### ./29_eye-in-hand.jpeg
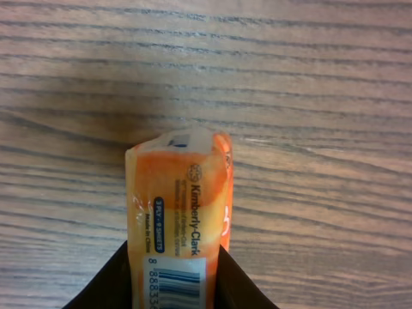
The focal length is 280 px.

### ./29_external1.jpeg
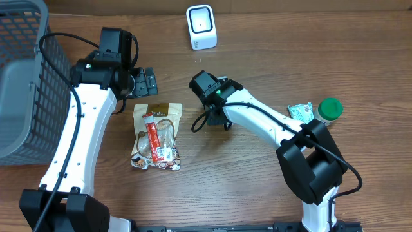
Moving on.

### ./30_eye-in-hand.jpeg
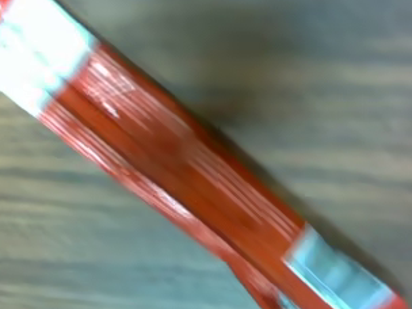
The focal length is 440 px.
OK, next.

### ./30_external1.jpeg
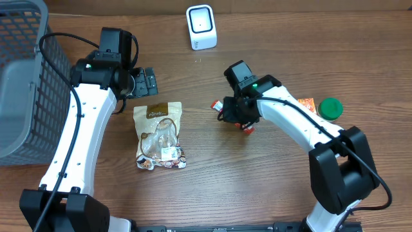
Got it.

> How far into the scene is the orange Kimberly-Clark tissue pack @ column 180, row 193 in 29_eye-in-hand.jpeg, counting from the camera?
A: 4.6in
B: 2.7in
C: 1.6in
B
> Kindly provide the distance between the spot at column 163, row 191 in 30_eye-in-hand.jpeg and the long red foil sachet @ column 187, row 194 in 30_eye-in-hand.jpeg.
0.3in.
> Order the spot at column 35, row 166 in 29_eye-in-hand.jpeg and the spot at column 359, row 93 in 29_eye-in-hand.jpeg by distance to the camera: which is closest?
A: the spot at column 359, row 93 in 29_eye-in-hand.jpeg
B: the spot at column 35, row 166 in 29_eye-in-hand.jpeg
B
